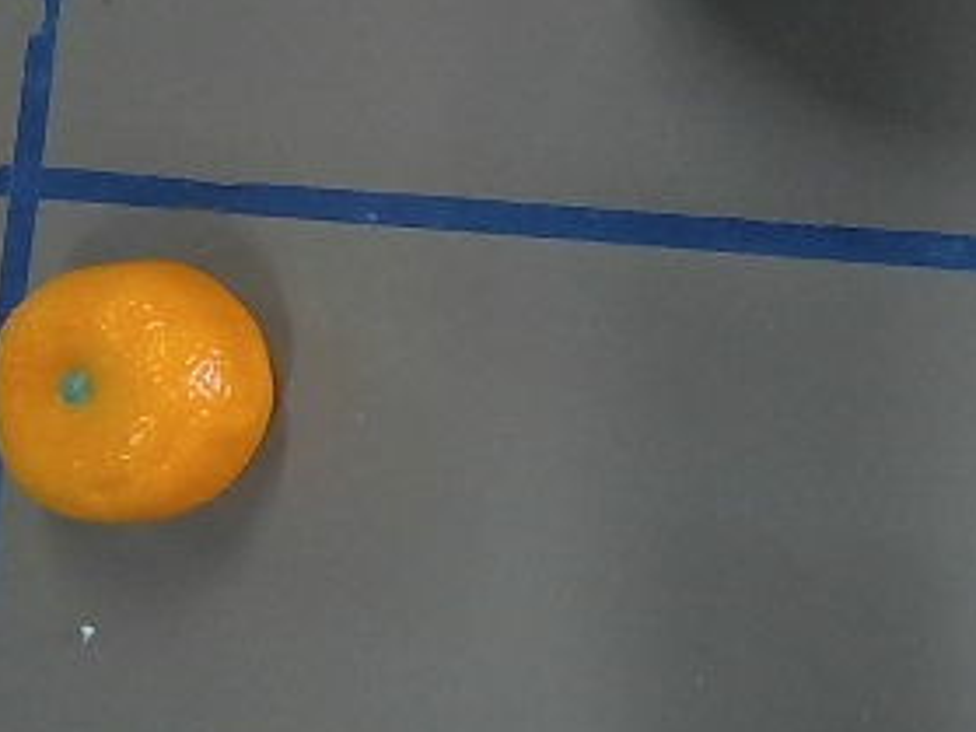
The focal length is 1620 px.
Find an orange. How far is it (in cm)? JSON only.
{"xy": [131, 383], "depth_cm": 43.0}
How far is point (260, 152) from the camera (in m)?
0.486
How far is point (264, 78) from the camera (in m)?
0.488
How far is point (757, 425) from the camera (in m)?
0.454
